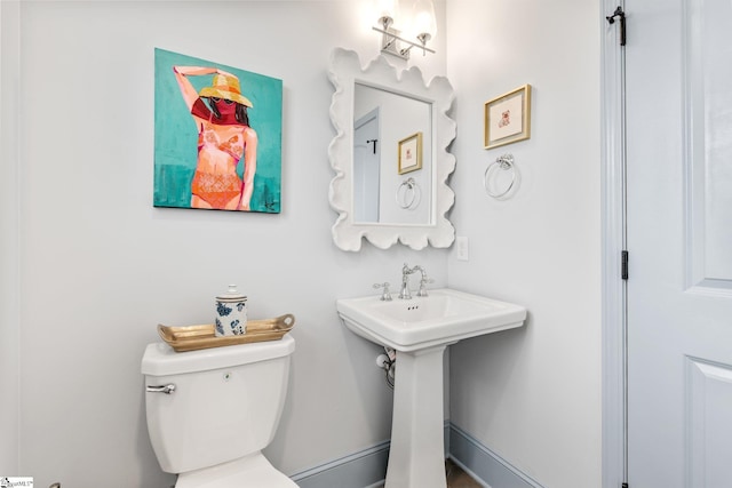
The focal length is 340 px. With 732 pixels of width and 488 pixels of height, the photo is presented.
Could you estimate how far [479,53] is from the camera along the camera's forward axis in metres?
1.60

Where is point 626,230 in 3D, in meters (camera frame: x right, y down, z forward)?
(0.83, -0.04, 1.08)

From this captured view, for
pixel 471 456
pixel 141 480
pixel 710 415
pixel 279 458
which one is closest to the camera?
pixel 710 415

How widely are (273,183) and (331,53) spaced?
61 centimetres

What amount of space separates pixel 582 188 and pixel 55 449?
1.92 meters

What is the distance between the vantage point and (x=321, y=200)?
4.78ft

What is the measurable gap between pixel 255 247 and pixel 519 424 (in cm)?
133

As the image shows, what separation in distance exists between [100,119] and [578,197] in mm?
1627

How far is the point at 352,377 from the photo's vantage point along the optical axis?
1.55 m

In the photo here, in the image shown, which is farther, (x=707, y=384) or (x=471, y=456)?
(x=471, y=456)

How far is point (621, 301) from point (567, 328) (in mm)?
228

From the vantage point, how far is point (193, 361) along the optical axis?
1012 millimetres

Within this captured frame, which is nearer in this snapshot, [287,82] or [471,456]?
[287,82]

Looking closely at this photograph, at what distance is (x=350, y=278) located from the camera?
5.01 feet

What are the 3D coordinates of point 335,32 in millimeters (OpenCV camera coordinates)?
(-132, -923, 1481)

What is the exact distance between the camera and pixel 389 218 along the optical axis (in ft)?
5.29

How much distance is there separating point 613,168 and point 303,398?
1430 mm

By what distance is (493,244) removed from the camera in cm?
156

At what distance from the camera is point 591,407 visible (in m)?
1.20

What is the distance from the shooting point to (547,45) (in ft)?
4.35

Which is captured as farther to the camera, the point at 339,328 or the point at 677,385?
the point at 339,328

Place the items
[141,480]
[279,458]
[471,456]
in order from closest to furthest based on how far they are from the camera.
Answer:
[141,480] → [279,458] → [471,456]

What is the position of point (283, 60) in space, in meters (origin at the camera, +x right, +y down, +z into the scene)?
(-0.33, -0.74, 1.37)
